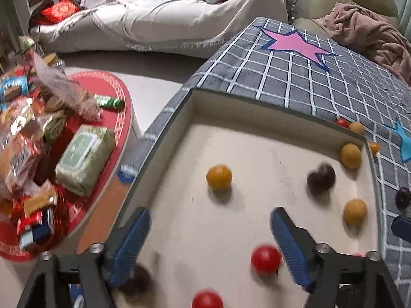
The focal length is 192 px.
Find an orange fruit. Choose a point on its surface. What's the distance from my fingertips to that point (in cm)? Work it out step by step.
Where the fingertips would meet: at (210, 208), depth: about 13.1 cm
Orange fruit: at (219, 177), depth: about 15.1 cm
Ahead = object depth - fingertip depth = 15.1 - 13.1 = 2.0 cm
Right of the fingertips: about 0.7 cm
Down from the fingertips: about -2.0 cm
Distance = sqrt(ahead^2 + right^2 + down^2) = sqrt(2.0^2 + 0.7^2 + (-2.0)^2) = 2.9 cm
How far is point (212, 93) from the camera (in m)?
0.192
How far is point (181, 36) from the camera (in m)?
0.916
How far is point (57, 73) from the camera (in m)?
0.375
